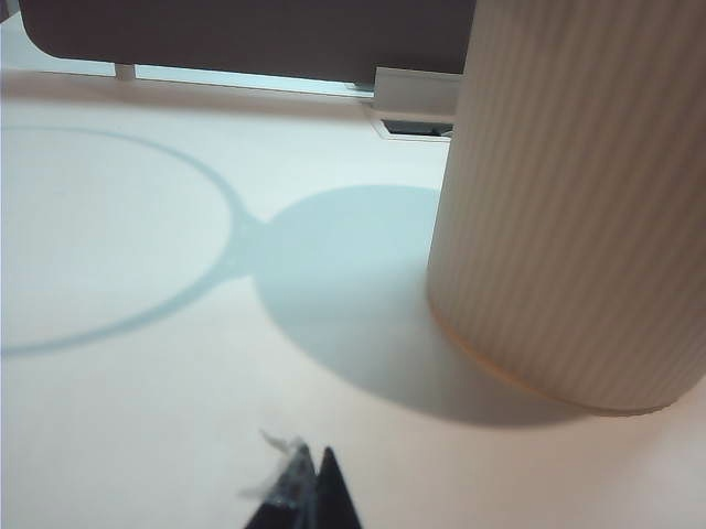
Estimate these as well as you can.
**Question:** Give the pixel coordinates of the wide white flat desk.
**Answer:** column 134, row 364

